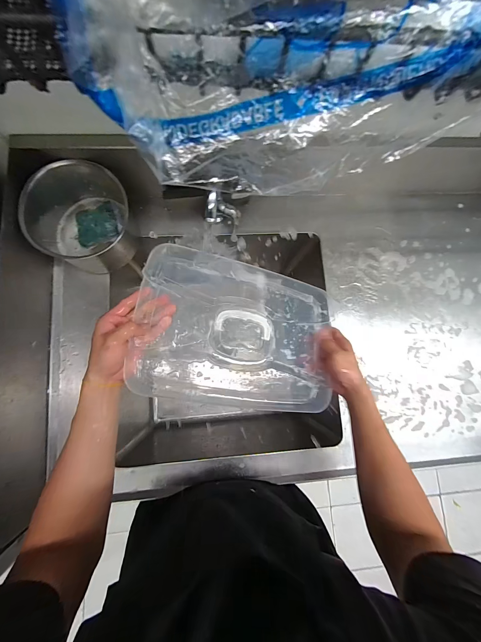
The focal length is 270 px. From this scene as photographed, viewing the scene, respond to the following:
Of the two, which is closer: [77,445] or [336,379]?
[77,445]

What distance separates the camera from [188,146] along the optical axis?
6.32 inches

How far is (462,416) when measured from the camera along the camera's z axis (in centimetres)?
63.6

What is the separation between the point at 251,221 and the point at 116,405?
0.51m

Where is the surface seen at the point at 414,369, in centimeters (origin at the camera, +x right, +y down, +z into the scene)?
(41.7, 11.7, 64.1)

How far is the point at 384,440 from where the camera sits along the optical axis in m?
0.46

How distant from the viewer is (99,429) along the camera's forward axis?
0.40 meters

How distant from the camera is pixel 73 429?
39.1cm

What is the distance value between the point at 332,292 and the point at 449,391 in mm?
362

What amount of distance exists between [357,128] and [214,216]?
27.3cm

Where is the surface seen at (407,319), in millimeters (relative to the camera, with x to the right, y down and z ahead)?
(414, -3, 661)

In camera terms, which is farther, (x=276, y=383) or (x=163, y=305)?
(x=276, y=383)

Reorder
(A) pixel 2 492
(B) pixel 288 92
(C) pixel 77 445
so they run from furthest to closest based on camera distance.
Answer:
(A) pixel 2 492
(C) pixel 77 445
(B) pixel 288 92

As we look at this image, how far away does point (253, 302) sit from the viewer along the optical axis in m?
0.54

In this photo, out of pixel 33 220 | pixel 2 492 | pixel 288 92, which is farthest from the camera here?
pixel 33 220

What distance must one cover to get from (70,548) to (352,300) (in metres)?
0.67

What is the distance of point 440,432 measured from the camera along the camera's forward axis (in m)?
0.62

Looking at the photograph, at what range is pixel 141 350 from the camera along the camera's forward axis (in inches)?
17.44

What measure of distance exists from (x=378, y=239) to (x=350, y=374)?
1.300 ft

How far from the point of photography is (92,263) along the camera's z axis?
0.60 m

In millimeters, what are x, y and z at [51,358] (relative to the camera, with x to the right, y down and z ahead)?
(-402, 79, 567)

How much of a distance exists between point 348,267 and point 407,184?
10.44 inches

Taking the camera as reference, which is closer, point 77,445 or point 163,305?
point 77,445
